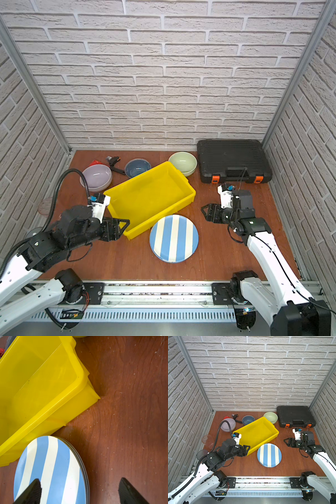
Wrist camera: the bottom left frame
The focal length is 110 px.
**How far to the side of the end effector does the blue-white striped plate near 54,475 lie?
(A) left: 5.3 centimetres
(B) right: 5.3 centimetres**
A

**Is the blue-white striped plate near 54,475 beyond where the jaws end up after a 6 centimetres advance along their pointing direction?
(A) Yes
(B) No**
A

